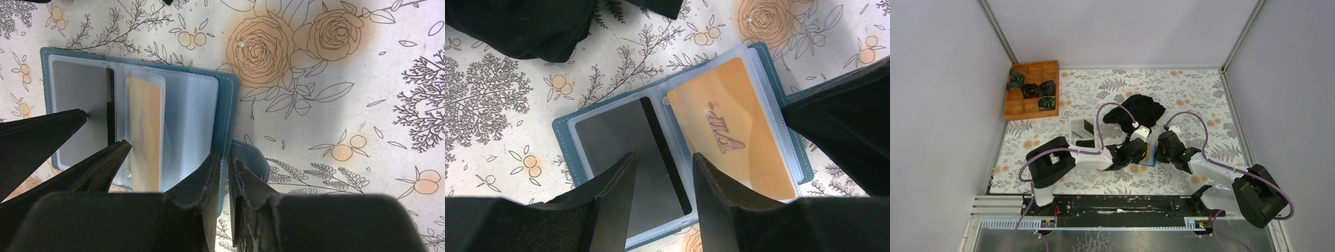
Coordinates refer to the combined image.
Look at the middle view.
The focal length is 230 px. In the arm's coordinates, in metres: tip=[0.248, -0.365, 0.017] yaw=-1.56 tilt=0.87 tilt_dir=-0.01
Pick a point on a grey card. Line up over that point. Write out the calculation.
Grey card: at (608, 136)
Spot straight below the gripper: (665, 156)
Error right in the picture ≈ -0.039 m
Error up in the picture ≈ 0.013 m
Picture right, in the arm's axes = (cos(yaw), sin(yaw)) = (cos(-1.56), sin(-1.56)) = (0.011, -1.000)
Picture up, in the arm's axes = (-sin(yaw), cos(yaw)) = (1.000, 0.011)
Move = error right · picture right + error up · picture up = -0.039 · (0.011, -1.000) + 0.013 · (1.000, 0.011) = (0.013, 0.039) m
New position = tip + move = (0.248, -0.365) + (0.013, 0.039) = (0.261, -0.326) m
Length of the move = √(0.013² + 0.039²) = 0.041 m
Lined up already (within 0.02 m)? 0.041 ≥ 0.02, so no
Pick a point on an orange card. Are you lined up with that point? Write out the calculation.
Orange card: at (728, 131)
Spot straight below the gripper: (665, 156)
Error right in the picture ≈ 0.039 m
Error up in the picture ≈ 0.018 m
Picture right, in the arm's axes = (cos(yaw), sin(yaw)) = (cos(-1.56), sin(-1.56)) = (0.011, -1.000)
Picture up, in the arm's axes = (-sin(yaw), cos(yaw)) = (1.000, 0.011)
Move = error right · picture right + error up · picture up = 0.039 · (0.011, -1.000) + 0.018 · (1.000, 0.011) = (0.018, -0.039) m
New position = tip + move = (0.248, -0.365) + (0.018, -0.039) = (0.266, -0.404) m
Length of the move = √(0.018² + (-0.039)²) = 0.043 m
Lined up (within 0.02 m)? 0.043 ≥ 0.02, so no
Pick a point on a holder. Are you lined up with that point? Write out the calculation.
Holder: at (564, 136)
Spot straight below the gripper: (665, 156)
Error right in the picture ≈ -0.069 m
Error up in the picture ≈ 0.013 m
Picture right, in the arm's axes = (cos(yaw), sin(yaw)) = (cos(-1.56), sin(-1.56)) = (0.011, -1.000)
Picture up, in the arm's axes = (-sin(yaw), cos(yaw)) = (1.000, 0.011)
Move = error right · picture right + error up · picture up = -0.069 · (0.011, -1.000) + 0.013 · (1.000, 0.011) = (0.012, 0.069) m
New position = tip + move = (0.248, -0.365) + (0.012, 0.069) = (0.260, -0.296) m
Length of the move = √(0.012² + 0.069²) = 0.070 m
Lined up (within 0.02 m)? 0.070 ≥ 0.02, so no
